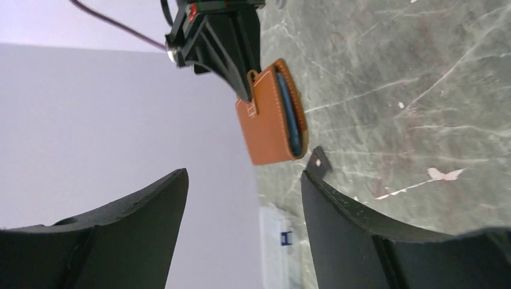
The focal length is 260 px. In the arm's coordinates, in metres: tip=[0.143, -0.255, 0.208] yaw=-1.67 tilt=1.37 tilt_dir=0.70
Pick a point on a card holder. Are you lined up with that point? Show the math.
Card holder: pixel (270, 115)
Going straight down, the gripper lands at: (489, 161)
Error right in the picture ≈ -0.057 m
Error up in the picture ≈ 0.034 m
Picture right, in the arm's axes = (cos(yaw), sin(yaw)) = (cos(-1.67), sin(-1.67)) = (-0.099, -0.995)
Picture up, in the arm's axes = (-sin(yaw), cos(yaw)) = (0.995, -0.099)
Move = error right * picture right + error up * picture up = -0.057 * (-0.099, -0.995) + 0.034 * (0.995, -0.099) = (0.039, 0.053) m
Target = tip + move = (0.143, -0.255) + (0.039, 0.053) = (0.182, -0.202) m
Distance to move = sqrt(0.039^2 + 0.053^2) = 0.066 m
Lined up (within 0.02 m)? 0.066 >= 0.02, so no
